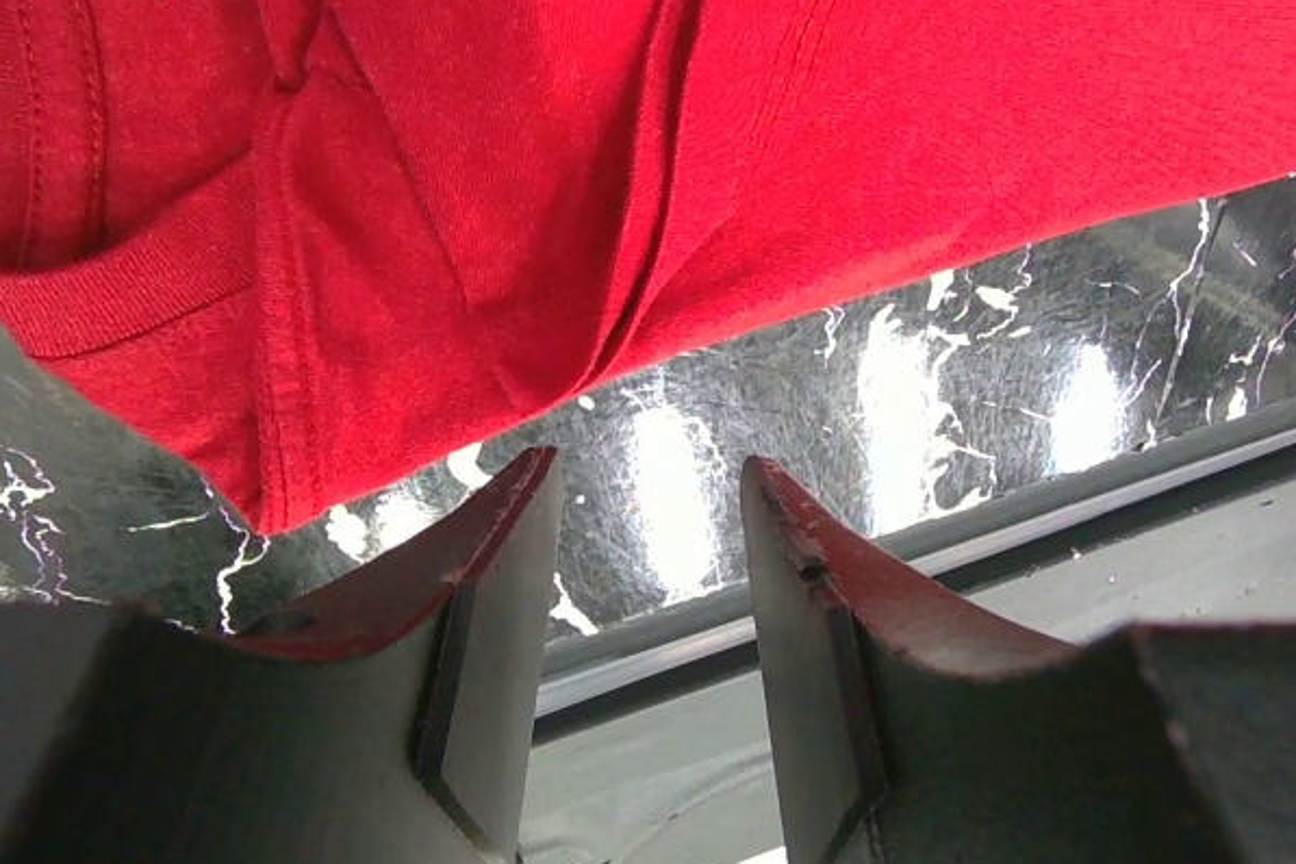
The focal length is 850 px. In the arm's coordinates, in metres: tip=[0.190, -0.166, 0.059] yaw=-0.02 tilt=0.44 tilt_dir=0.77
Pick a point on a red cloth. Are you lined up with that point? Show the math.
Red cloth: pixel (376, 144)
Spot straight below the gripper: (603, 377)
Offset right in the image ≈ -0.037 m
Offset up in the image ≈ 0.052 m
Image right, in the arm's axes = (cos(yaw), sin(yaw)) = (cos(-0.02), sin(-0.02)) = (1.000, -0.020)
Image up, in the arm's axes = (-sin(yaw), cos(yaw)) = (0.020, 1.000)
Move = offset right × image right + offset up × image up = -0.037 × (1.000, -0.020) + 0.052 × (0.020, 1.000) = (-0.036, 0.053) m
Goal = tip + move = (0.190, -0.166) + (-0.036, 0.053) = (0.154, -0.113) m
Length of the move = √((-0.036)² + 0.053²) = 0.064 m
Lined up (within 0.02 m)? 0.064 ≥ 0.02, so no
